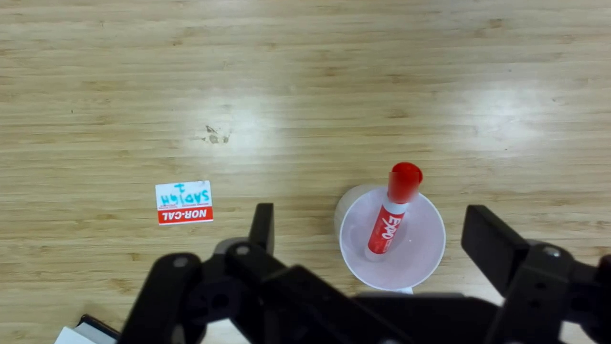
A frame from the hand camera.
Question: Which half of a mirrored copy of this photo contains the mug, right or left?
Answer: Left.

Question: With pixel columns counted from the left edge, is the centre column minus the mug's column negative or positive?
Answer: Negative.

